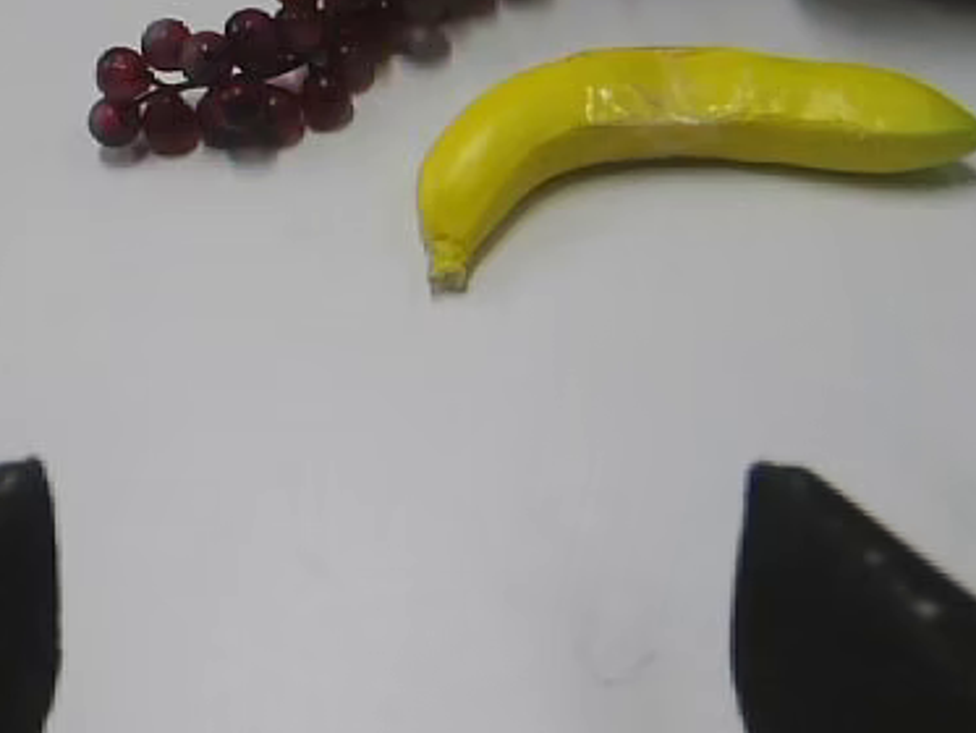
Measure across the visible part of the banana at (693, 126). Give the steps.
Real size ≈ 15.7 cm
Edge pixels: (420, 197), (899, 73)
Size in pixels = √((899 − 420)² + (197 − 73)²) = 495 px
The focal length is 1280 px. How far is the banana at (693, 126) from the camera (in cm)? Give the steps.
Depth = focal length × real size / size in pixels = 1280 × 15.7 / 495 = 40.6 cm
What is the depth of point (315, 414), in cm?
37.9
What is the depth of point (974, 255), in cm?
39.9
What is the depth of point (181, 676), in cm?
33.3
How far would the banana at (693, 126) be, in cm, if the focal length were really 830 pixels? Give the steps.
Depth = focal length × real size / size in pixels = 830 × 15.7 / 495 = 26.3 cm
